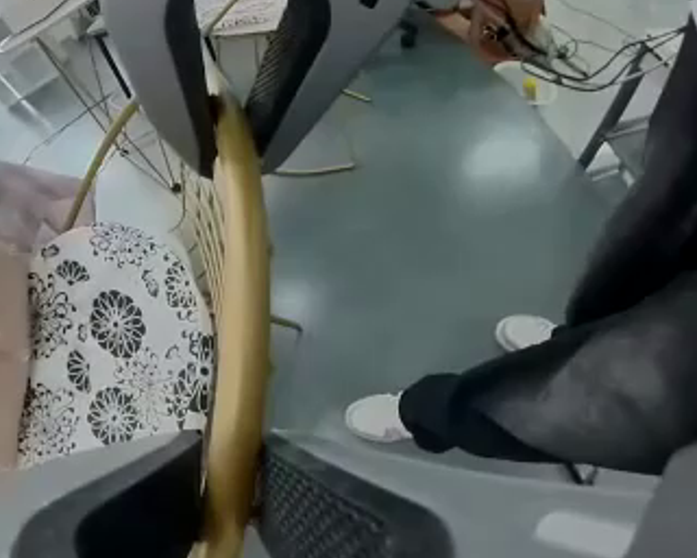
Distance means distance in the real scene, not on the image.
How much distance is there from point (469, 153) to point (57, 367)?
3.774ft

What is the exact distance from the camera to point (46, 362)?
321mm

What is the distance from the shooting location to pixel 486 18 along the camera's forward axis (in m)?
1.218

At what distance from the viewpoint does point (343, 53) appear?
10.9cm

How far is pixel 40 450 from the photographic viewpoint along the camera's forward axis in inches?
10.69

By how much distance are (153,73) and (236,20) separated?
29.72 inches

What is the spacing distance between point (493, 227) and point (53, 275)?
1006 millimetres

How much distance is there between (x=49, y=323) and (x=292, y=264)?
0.623 m

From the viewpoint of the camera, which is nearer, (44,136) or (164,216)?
(164,216)

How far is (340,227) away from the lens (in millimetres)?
925

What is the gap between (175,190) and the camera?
39.81 inches

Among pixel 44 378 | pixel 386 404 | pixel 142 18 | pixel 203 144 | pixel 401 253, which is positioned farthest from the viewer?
pixel 401 253

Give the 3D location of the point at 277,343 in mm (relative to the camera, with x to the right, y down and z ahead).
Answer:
(-170, 162, 806)

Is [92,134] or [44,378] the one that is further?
[92,134]

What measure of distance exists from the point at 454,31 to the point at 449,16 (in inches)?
7.28

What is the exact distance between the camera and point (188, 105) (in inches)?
3.99

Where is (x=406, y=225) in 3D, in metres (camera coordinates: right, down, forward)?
(0.158, -0.142, 0.925)

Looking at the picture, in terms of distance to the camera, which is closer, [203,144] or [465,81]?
[203,144]

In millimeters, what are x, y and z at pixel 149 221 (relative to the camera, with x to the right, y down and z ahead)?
(-664, -203, 966)

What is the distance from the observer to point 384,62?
3.938 ft

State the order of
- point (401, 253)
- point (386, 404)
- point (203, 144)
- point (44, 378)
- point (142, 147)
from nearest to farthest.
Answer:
point (203, 144) < point (44, 378) < point (386, 404) < point (401, 253) < point (142, 147)

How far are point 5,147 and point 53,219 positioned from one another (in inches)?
76.91

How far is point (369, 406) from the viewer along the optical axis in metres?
0.734
